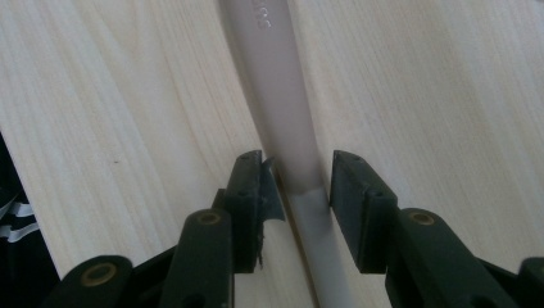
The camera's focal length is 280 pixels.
the depth at the spot at (291, 252) in cm? Answer in JSON.
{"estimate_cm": 12.1}

Compute the depth of the handle @ (282, 102) in camera coordinates. Answer in cm. Answer in JSON.
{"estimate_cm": 11.7}

distance camera the spot at (31, 57)
Answer in cm. Answer in JSON.
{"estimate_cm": 11.7}

Estimate the distance between the camera and the spot at (173, 89). Answer in cm. Answer in JSON.
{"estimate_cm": 11.9}

Estimate the real-world distance between the handle @ (282, 102) and the spot at (291, 252). Answer in cm. Answer in JSON.
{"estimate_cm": 6.5}

